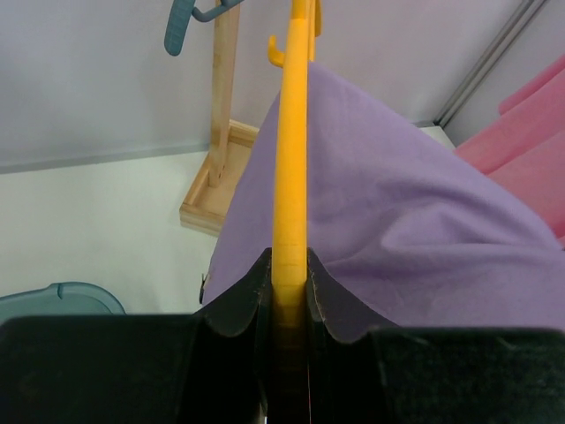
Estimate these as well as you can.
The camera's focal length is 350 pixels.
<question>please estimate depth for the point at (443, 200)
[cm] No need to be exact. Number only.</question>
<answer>15</answer>
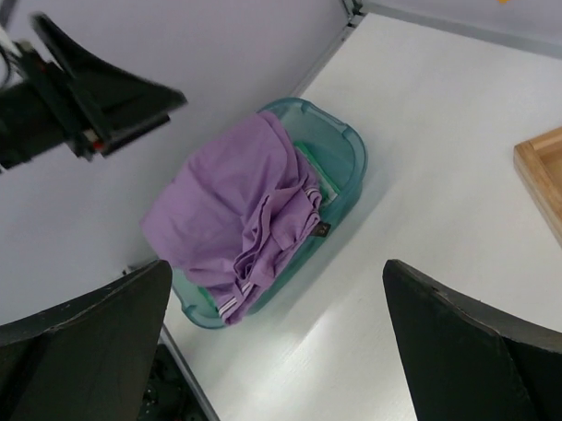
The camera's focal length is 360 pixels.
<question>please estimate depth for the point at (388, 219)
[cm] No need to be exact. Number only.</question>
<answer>52</answer>
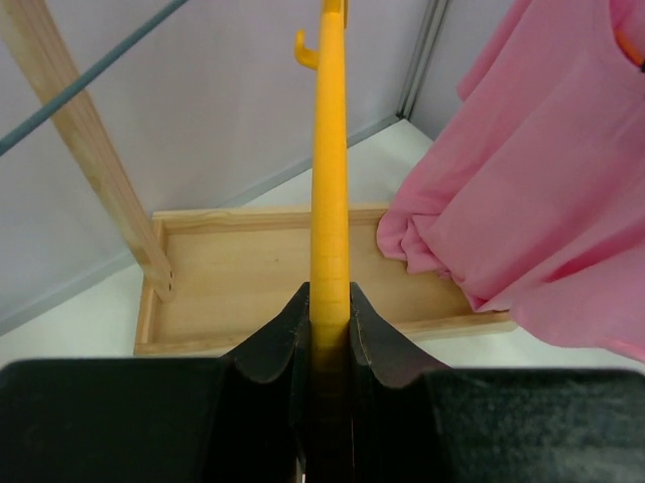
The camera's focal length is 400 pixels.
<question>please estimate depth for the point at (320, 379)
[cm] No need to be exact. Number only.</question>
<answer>10</answer>
